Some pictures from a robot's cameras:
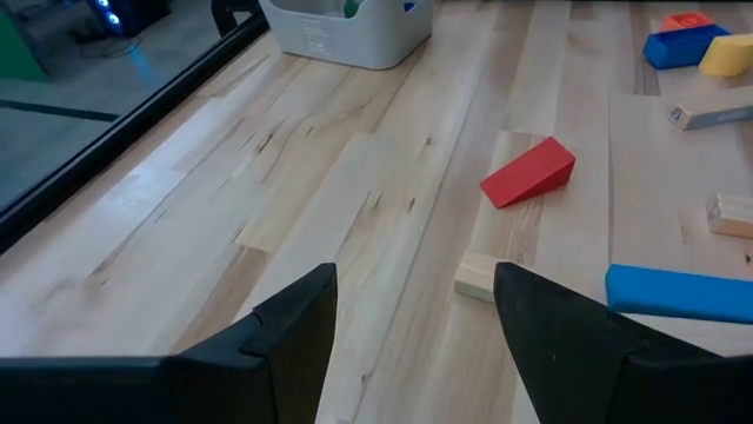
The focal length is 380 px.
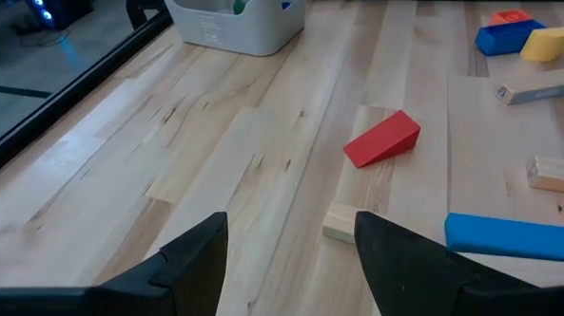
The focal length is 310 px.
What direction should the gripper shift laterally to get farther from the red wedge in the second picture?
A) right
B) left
B
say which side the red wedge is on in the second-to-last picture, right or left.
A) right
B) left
A
